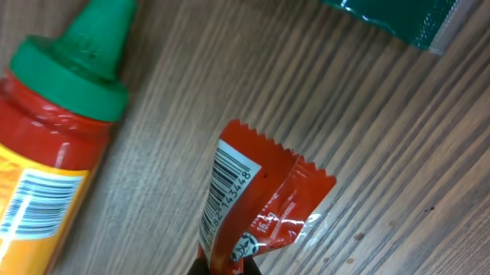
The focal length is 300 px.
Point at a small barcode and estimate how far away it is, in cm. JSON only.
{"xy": [45, 191], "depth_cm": 11.0}
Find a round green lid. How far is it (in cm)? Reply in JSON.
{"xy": [67, 66], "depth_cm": 10.1}
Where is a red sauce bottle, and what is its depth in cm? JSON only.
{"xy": [8, 185], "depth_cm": 10.3}
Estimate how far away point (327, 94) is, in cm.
14.0
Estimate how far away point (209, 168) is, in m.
0.154
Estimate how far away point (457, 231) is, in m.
0.174
